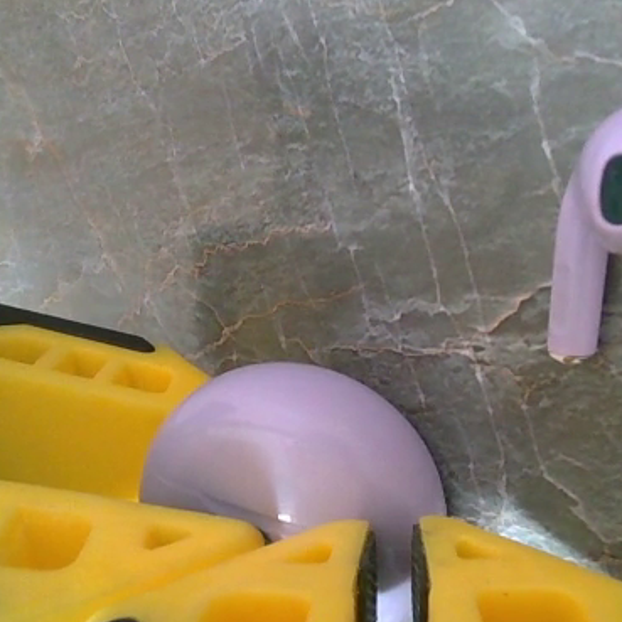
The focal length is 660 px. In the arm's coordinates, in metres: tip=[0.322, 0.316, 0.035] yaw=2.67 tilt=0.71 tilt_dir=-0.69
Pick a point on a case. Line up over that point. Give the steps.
Case: pixel (289, 447)
Where the gripper would land: (406, 537)
Gap right in the image ≈ -0.016 m
Gap up in the image ≈ 0.012 m
Image right, in the arm's axes = (cos(yaw), sin(yaw)) = (cos(2.67), sin(2.67)) = (-0.891, 0.454)
Image up, in the arm's axes = (-sin(yaw), cos(yaw)) = (-0.454, -0.891)
Move = gap right × image right + gap up × image up = -0.016 × (-0.891, 0.454) + 0.012 × (-0.454, -0.891) = (0.009, -0.018) m
New position = tip + move = (0.322, 0.316) + (0.009, -0.018) = (0.331, 0.298) m
Length of the move = √(0.009² + (-0.018)²) = 0.02012 m
Lined up before the move (within 0.02 m)? 0.02012 ≥ 0.02, so no
